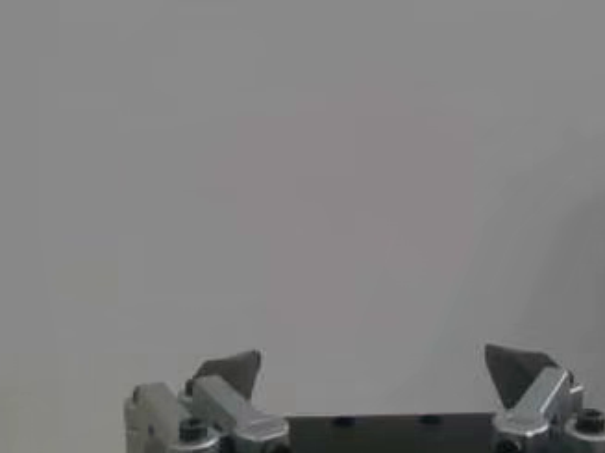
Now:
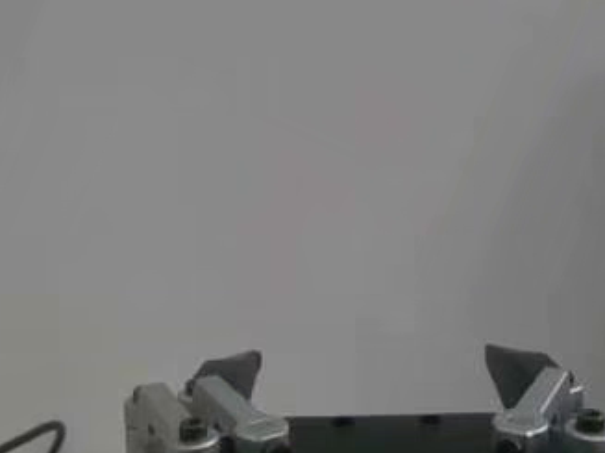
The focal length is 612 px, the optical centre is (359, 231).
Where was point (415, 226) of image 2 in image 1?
[414, 350]
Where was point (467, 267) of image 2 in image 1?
[470, 393]
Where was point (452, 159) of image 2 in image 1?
[451, 280]
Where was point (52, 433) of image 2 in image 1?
out of view
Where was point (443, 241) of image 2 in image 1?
[443, 366]
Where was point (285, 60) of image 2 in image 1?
[281, 181]
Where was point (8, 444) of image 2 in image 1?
out of view
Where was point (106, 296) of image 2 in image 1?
[86, 428]
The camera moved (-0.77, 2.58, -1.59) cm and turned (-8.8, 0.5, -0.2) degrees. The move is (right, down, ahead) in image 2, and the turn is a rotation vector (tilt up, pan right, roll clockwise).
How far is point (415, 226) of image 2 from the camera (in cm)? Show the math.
In image 1: (414, 350)
Lens distortion: small
With the camera's turn undone = (414, 350) rotated by (8.8, -0.5, 0.2) degrees = (407, 255)
Disparity in y = 255 − 226 = 29 px
Pixels from centre = 255 − 231 = 24 px
Depth = (focal length × move down − pixels from centre × move ahead) / disparity = (612 × 2.58 − 24 × (-1.59)) / 29 = (1578.96 − (-38.16)) / 29 = 1617.12 / 29 = 55.8 cm
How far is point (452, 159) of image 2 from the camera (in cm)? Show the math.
In image 1: (451, 280)
Lens distortion: small
With the camera's turn undone = (451, 280) rotated by (8.8, -0.5, 0.2) degrees = (445, 186)
Disparity in y = 186 − 159 = 27 px
Pixels from centre = 186 − 231 = -45 px
Depth = (focal length × move down − pixels from centre × move ahead) / disparity = (612 × 2.58 − (-45) × (-1.59)) / 27 = (1578.96 − 71.55) / 27 = 1507.41 / 27 = 55.8 cm
